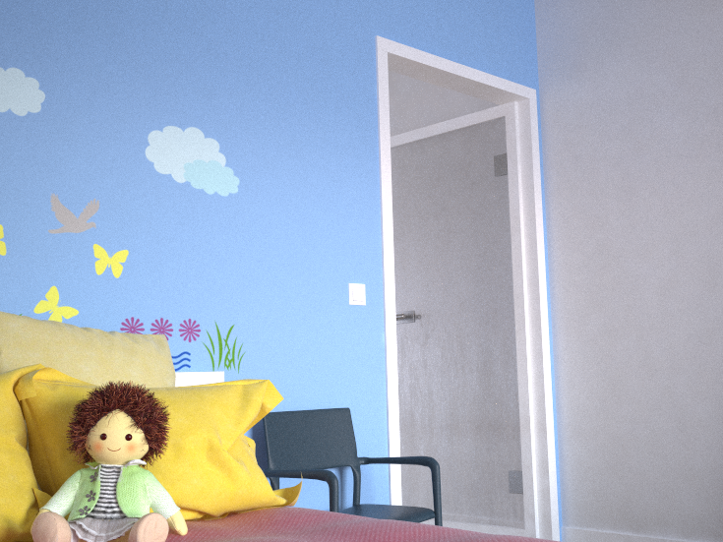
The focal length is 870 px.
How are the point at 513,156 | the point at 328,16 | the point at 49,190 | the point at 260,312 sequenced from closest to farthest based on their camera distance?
the point at 49,190 < the point at 260,312 < the point at 328,16 < the point at 513,156

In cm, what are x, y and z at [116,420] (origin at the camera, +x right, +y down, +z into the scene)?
(-48, 29, 173)

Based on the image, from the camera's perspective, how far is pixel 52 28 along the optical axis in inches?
102

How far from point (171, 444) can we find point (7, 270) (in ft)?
2.81

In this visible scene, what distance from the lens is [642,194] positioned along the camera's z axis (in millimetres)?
3721

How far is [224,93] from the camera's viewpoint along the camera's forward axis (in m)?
2.97

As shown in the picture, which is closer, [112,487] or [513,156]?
[112,487]

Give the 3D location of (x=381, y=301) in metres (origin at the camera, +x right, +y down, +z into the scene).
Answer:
(0.08, 0.12, 3.34)

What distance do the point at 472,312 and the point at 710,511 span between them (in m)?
1.42

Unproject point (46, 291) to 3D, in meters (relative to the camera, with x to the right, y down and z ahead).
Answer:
(-0.88, 0.06, 2.50)

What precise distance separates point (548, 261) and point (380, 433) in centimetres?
133

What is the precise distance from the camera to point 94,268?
2.60 metres

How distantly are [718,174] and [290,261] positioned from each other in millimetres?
1776

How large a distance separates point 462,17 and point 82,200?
2.01m

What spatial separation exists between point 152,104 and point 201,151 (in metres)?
0.21

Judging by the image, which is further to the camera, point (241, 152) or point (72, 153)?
point (241, 152)

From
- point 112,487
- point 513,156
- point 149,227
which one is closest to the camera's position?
point 112,487

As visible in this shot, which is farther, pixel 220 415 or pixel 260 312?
pixel 260 312

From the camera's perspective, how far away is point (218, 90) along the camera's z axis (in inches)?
117

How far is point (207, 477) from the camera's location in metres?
1.92

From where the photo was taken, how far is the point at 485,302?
13.8 ft

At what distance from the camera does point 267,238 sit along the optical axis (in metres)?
3.02

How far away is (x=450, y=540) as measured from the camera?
1.59 meters
